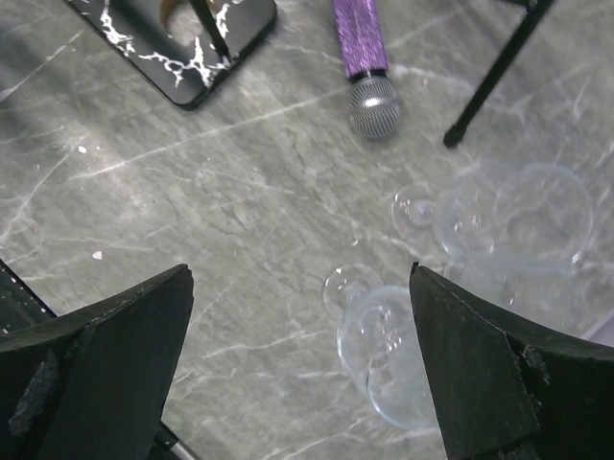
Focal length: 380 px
To line up with the purple glitter tube seen at (363, 52), the gripper should sidestep right.
Given the location of the purple microphone seen at (374, 101), the move that brings the purple glitter tube seen at (363, 52) there in camera terms is 0.4 inches right, 1.9 inches down and 0.3 inches back.
